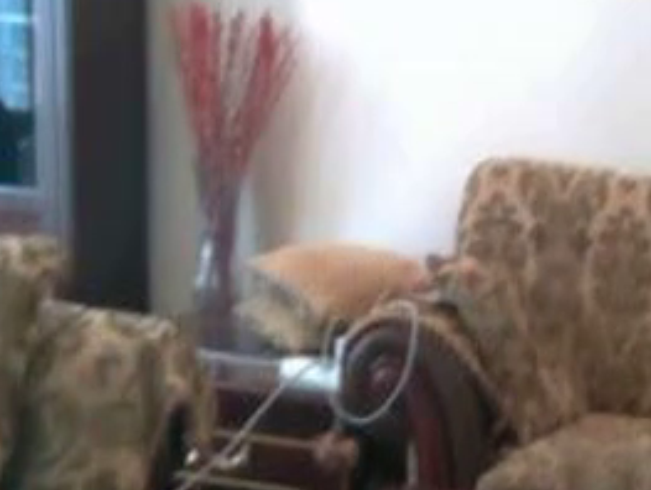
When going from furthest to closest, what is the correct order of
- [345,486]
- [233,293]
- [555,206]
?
1. [233,293]
2. [555,206]
3. [345,486]

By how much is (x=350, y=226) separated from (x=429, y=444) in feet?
3.63

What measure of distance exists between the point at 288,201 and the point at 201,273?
0.34m

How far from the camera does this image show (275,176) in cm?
286.8

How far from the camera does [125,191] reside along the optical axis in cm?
290.9

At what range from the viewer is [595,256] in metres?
2.17

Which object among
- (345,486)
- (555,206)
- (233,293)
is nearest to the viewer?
(345,486)

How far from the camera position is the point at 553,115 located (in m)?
2.53

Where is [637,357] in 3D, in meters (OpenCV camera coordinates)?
(0.849, 0.222, 2.092)

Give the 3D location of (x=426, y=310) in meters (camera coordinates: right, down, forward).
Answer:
(0.233, 0.110, 1.845)

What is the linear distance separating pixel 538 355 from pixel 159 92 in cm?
164.8

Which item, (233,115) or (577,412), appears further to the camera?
(233,115)

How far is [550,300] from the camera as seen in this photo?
86.38 inches

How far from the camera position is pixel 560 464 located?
1.65m

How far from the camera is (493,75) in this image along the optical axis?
8.514 ft

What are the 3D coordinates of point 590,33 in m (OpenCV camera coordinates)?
(0.825, -0.502, 2.485)

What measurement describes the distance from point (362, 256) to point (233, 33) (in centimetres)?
78.8

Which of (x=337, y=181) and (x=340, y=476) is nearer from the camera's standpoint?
(x=340, y=476)

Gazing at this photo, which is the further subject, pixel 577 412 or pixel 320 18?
pixel 320 18

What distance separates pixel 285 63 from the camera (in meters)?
2.84

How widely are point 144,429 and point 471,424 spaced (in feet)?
2.31

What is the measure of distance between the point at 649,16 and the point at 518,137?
49.0cm

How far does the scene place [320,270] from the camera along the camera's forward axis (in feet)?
7.56
